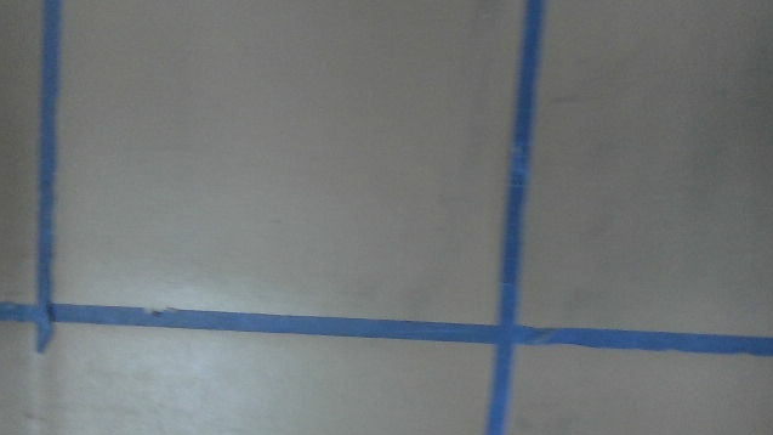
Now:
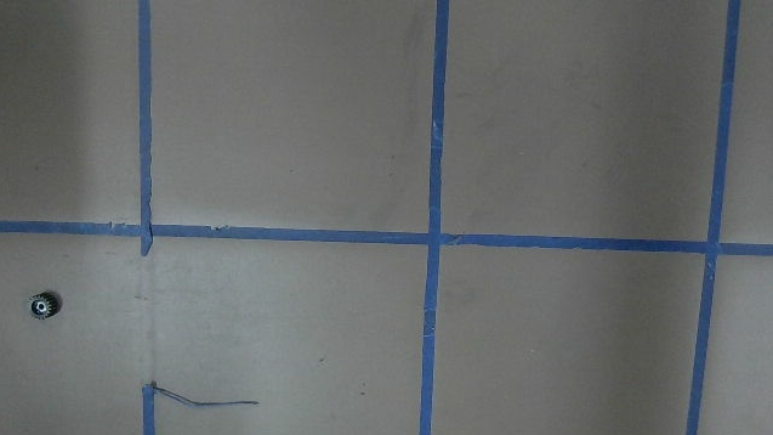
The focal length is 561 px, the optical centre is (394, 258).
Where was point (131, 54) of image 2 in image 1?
out of view
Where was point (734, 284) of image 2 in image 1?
out of view
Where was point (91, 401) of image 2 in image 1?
out of view
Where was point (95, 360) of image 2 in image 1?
out of view
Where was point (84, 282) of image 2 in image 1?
out of view
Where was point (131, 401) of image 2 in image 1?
out of view
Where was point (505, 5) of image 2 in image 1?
out of view
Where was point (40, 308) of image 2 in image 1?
out of view
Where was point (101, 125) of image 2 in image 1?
out of view
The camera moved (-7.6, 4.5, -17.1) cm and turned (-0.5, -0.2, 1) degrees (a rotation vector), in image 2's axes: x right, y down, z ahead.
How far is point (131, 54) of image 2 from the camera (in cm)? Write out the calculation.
Same point in image 1: out of view, so can't triangulate
Depth by eye ≈ 45.9 cm
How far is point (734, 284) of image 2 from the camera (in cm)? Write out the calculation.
Same point in image 1: out of view, so can't triangulate
Depth by eye ≈ 48.4 cm
